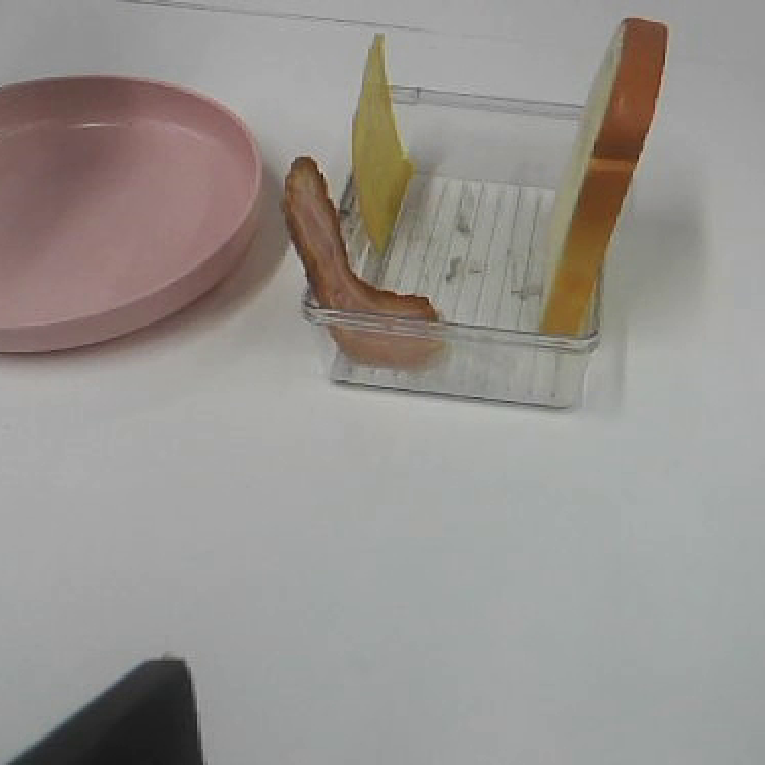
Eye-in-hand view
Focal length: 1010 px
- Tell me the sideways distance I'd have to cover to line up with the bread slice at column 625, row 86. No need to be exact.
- About 6cm to the right, I think.
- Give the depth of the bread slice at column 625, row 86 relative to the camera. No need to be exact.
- Close to 42cm.
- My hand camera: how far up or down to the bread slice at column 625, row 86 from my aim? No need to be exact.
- It's 6cm up.
